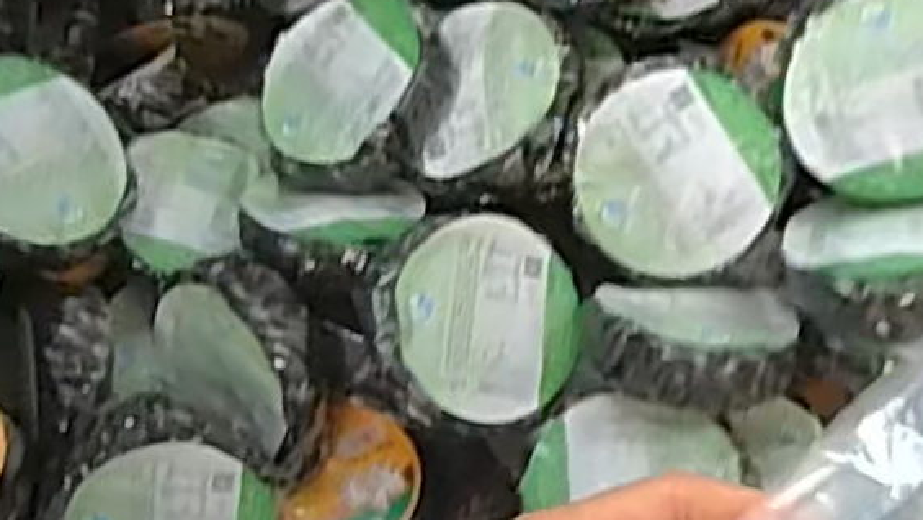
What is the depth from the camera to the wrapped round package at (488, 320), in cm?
96.9
